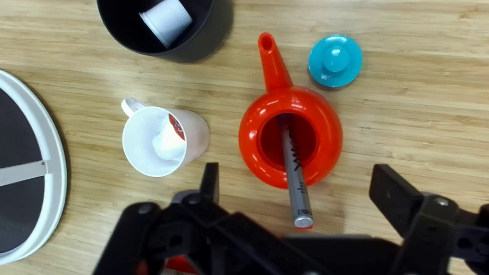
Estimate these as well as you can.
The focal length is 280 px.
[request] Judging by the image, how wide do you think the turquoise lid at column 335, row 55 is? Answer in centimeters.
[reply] 5.6
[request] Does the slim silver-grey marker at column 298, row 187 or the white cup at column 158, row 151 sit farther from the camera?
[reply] white cup
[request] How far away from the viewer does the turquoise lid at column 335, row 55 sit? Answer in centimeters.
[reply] 29.7
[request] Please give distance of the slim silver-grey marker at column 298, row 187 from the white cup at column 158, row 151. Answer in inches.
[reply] 7.0
